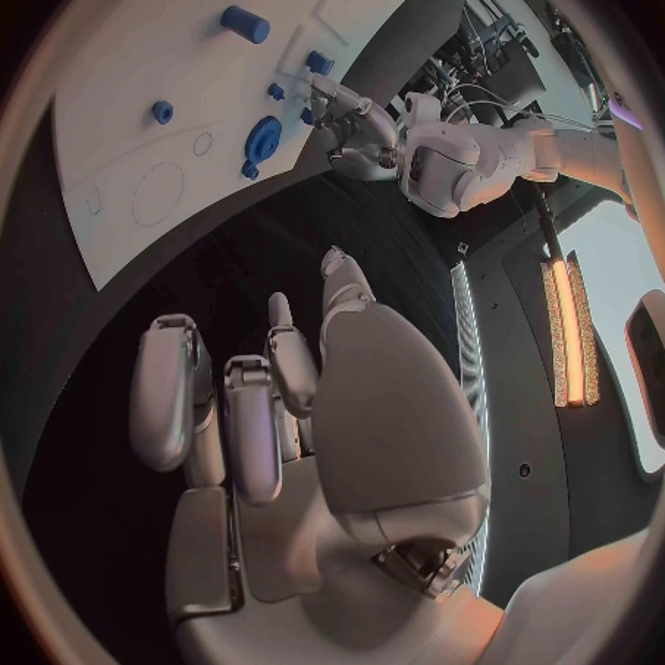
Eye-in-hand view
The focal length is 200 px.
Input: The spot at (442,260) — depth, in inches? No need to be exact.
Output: About 90 in
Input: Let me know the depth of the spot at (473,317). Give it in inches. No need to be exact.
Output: About 65 in
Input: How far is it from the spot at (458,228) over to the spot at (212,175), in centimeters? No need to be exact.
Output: About 265 cm
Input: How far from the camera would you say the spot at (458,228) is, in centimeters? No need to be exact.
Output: About 202 cm
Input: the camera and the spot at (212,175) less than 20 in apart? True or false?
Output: True
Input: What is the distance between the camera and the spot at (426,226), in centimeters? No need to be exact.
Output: About 223 cm
